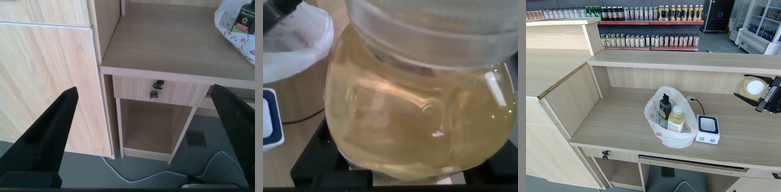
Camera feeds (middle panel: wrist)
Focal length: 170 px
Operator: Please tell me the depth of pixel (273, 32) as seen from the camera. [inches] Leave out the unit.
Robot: 13.3
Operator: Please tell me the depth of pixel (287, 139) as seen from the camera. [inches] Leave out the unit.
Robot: 14.0
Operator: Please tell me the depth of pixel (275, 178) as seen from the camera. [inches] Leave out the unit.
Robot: 12.2
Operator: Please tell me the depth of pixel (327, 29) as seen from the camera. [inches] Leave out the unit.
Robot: 17.1
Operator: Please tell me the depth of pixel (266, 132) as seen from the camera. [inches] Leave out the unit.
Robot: 10.5
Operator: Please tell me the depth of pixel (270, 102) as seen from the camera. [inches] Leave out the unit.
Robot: 11.3
